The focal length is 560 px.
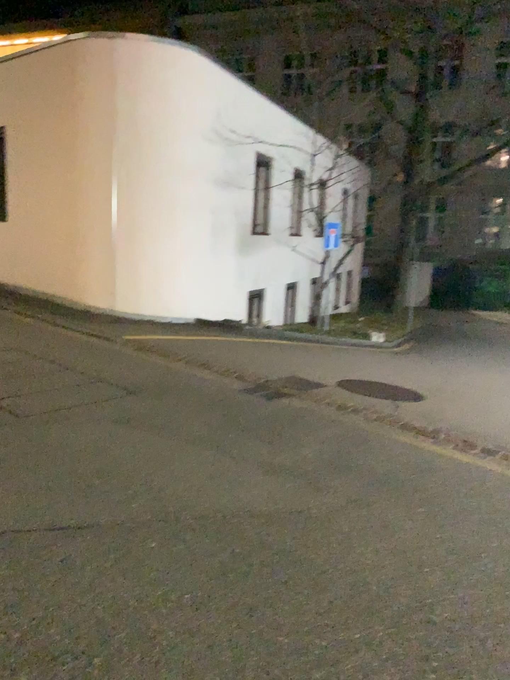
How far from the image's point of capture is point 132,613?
235 centimetres

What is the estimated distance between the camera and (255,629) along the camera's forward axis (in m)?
2.33

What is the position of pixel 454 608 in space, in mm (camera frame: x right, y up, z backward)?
(925, -1274, -2609)

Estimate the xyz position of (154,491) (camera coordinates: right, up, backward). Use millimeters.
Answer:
(-612, -973, -3457)

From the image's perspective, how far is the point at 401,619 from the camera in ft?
8.19

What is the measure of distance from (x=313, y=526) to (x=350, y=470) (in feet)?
3.01

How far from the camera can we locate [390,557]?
2.97 m

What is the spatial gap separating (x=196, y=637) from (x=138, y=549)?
0.68m

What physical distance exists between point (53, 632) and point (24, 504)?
1.07 metres

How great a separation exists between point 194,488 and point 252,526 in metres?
0.54

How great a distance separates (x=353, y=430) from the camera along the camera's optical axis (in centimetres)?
492

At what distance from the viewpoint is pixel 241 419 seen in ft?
16.2

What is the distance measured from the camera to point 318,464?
13.5 feet

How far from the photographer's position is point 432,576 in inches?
112

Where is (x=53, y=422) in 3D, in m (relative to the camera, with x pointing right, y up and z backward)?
(-1.56, -0.70, -4.38)

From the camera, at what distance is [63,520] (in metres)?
3.02
